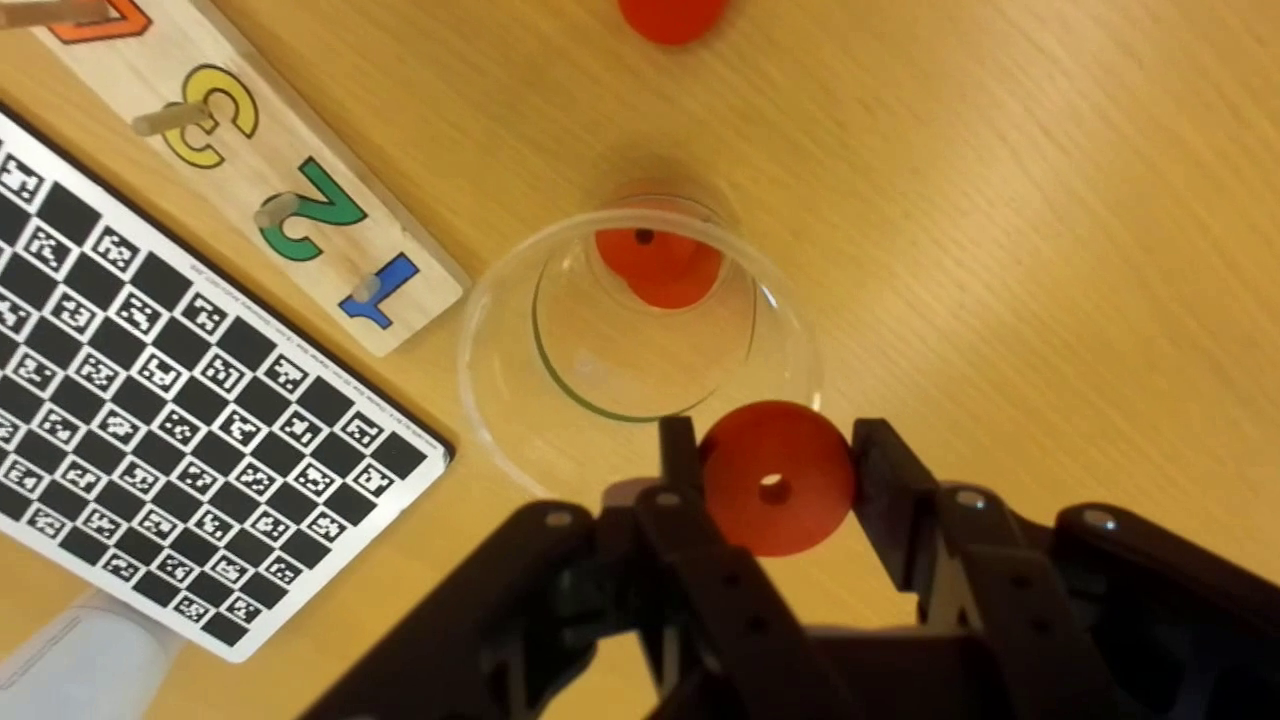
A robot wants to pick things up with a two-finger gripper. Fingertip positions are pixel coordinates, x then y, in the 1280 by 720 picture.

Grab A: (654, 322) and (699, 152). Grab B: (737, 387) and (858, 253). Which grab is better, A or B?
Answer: A

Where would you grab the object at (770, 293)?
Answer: [[653, 316], [702, 162]]

